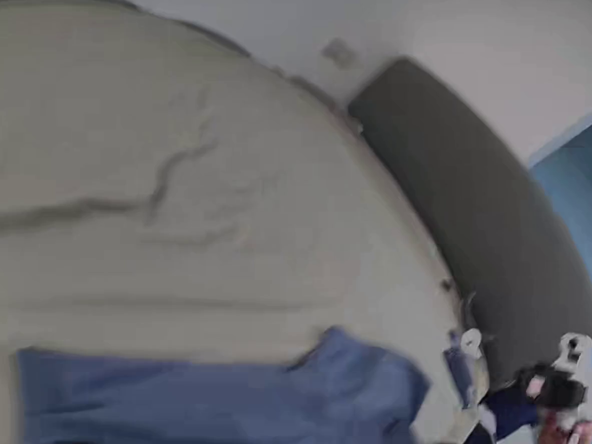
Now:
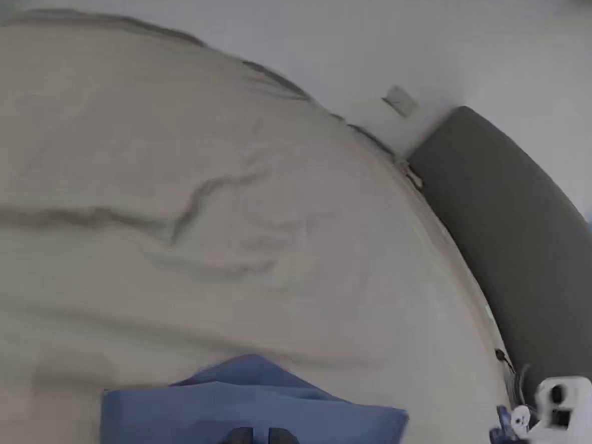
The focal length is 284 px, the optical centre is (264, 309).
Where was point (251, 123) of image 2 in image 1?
[196, 92]
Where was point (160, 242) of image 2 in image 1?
[139, 223]
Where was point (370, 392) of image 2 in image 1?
[332, 327]
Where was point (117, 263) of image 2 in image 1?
[109, 248]
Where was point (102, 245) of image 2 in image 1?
[91, 234]
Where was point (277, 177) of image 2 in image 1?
[228, 144]
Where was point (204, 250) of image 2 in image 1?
[178, 224]
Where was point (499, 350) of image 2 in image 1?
[445, 281]
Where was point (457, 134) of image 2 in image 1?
[398, 85]
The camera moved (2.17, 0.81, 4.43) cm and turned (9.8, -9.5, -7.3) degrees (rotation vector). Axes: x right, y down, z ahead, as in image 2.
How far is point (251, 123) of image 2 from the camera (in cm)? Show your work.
In image 1: (196, 92)
Lens distortion: too large to triangulate
Depth by eye ≈ 47.6 cm
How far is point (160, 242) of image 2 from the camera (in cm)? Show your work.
In image 1: (139, 223)
Lens distortion: too large to triangulate
Depth by eye ≈ 22.5 cm
